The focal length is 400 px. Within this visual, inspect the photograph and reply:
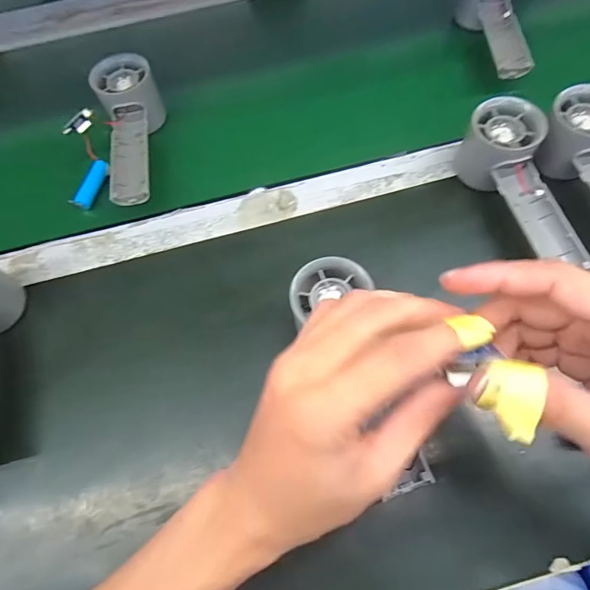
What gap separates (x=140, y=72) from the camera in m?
0.395

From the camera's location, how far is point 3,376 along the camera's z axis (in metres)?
0.308

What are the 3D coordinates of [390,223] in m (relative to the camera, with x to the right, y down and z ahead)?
(0.086, -0.064, 0.362)

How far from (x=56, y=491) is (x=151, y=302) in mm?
153

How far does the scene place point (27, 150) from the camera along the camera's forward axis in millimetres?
1213

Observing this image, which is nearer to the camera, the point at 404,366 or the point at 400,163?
the point at 404,366

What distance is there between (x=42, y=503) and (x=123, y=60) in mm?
389

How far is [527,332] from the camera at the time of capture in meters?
0.198

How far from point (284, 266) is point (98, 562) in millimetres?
250

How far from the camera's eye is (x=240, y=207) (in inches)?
14.78

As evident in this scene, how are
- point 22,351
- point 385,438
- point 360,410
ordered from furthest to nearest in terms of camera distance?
point 22,351, point 385,438, point 360,410

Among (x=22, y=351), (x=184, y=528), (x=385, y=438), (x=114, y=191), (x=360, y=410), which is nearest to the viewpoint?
(x=360, y=410)

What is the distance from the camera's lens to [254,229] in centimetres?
36.7

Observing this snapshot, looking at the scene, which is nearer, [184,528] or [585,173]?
[184,528]

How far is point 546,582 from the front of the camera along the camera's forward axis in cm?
39.6

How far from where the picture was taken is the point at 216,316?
346 mm

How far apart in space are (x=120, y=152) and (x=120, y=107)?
47mm

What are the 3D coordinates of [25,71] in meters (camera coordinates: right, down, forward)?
(-0.792, -0.657, 1.186)

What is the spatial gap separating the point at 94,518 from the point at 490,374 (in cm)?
27.5

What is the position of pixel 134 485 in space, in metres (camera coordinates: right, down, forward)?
(-0.114, 0.136, 0.288)

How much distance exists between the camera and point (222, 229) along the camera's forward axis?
36.9cm

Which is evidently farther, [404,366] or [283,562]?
[283,562]

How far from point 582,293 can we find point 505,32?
0.392 metres
